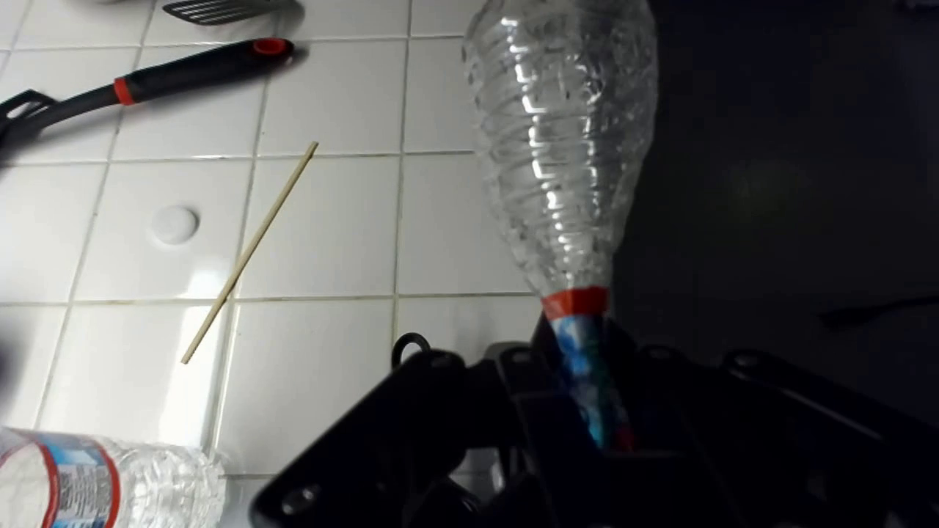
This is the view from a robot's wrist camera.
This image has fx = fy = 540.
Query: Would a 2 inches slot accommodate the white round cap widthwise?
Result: yes
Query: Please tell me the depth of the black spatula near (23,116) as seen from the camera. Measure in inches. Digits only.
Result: 16.8
